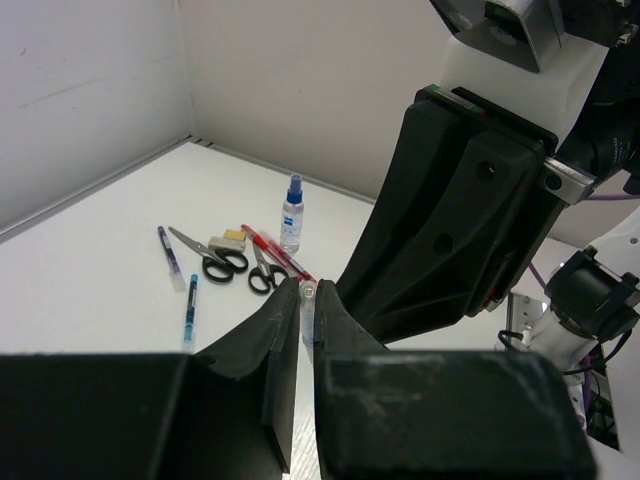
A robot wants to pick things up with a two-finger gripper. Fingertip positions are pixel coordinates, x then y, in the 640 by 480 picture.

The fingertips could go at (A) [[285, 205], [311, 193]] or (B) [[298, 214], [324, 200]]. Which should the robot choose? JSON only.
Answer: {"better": "A", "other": "misses"}

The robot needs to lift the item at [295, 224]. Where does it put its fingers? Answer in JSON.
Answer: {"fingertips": [[281, 187], [310, 204]]}

